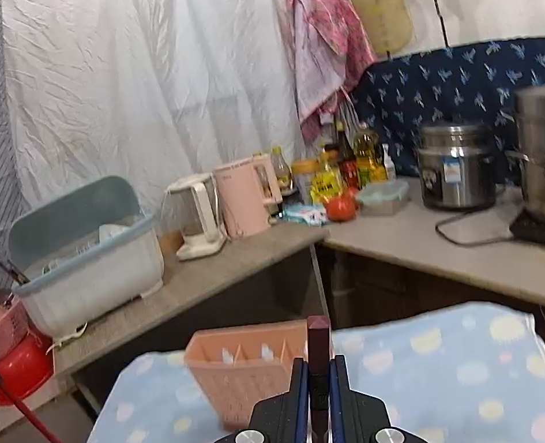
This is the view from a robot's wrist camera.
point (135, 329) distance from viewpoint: 73 cm
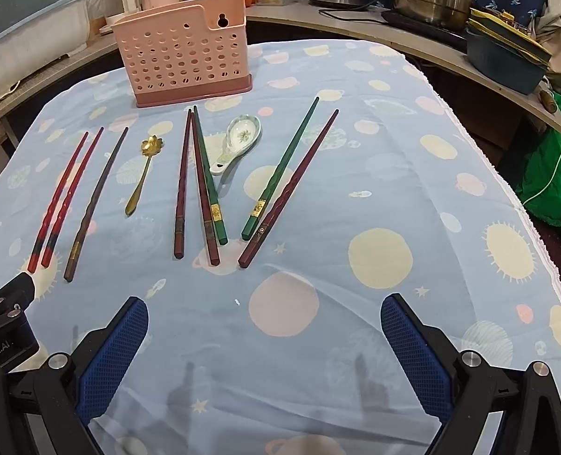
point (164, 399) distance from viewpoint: 15 cm
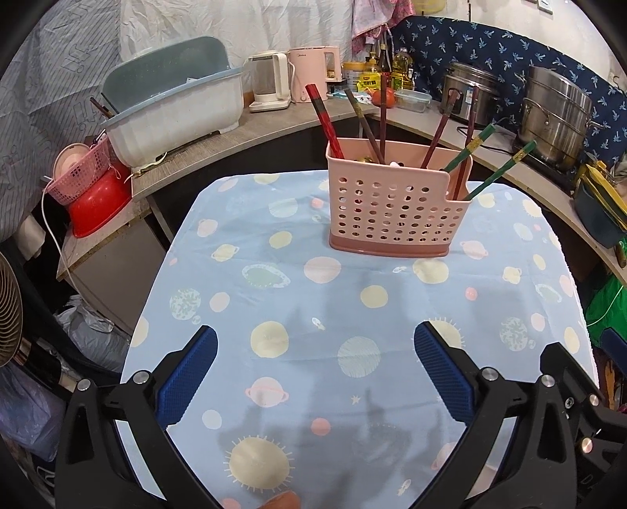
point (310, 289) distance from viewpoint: 31 cm
